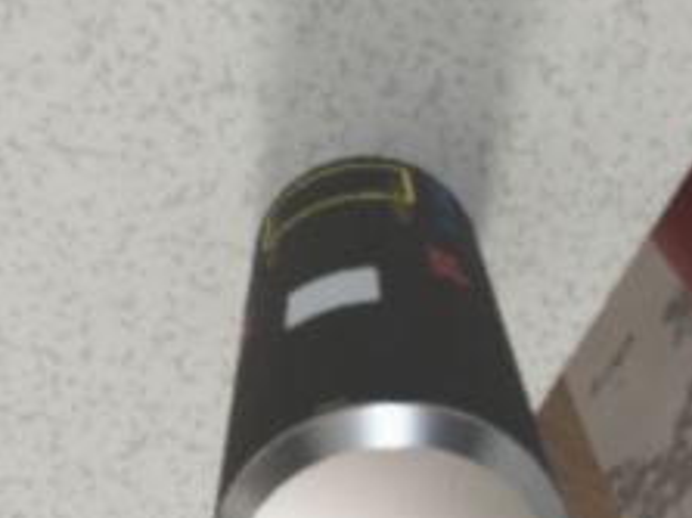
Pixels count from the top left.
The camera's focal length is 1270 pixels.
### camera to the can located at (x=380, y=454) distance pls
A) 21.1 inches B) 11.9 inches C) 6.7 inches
C)

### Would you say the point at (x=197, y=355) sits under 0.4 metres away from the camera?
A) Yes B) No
A)

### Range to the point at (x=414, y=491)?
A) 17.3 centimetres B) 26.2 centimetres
A)

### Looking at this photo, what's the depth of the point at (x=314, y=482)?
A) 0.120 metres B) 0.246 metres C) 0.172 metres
C)

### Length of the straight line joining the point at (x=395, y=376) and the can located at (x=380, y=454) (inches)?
0.6 inches.

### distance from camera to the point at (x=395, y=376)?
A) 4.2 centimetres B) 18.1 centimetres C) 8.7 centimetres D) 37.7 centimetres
B)

